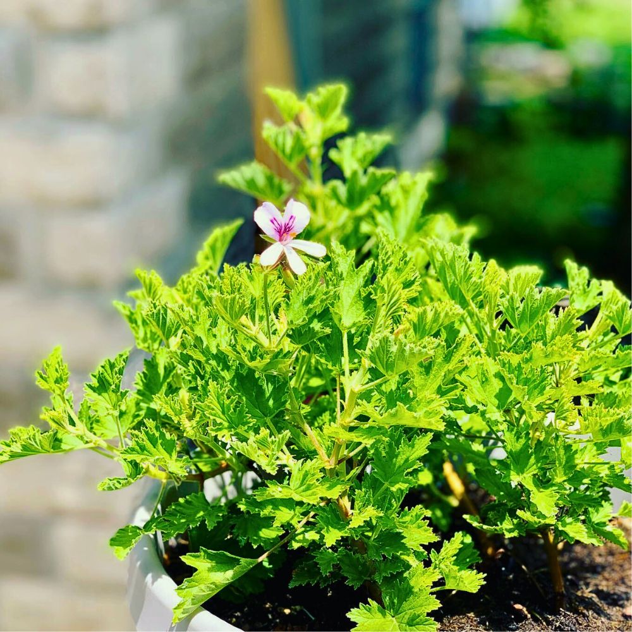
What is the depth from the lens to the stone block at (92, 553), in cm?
222.1
